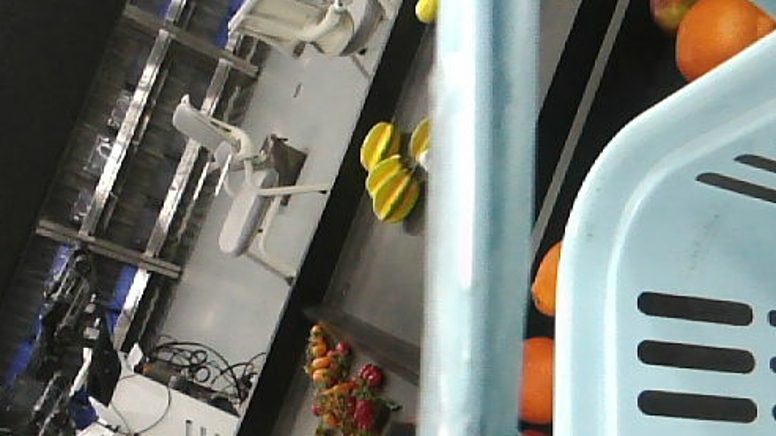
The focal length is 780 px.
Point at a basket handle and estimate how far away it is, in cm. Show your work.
Position in the image: (476, 218)
Edges: (424, 308), (526, 313)
Span in the image = sqrt((526 - 424)^2 + (313 - 308)^2) = 102 px
Physical span ≈ 1.1 cm
Distance from the camera = focal length * physical span / span in the image = 780 * 1.1 / 102 = 8.4 cm
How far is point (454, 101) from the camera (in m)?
0.080
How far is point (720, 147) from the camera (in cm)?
22.1
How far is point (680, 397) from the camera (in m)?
0.254
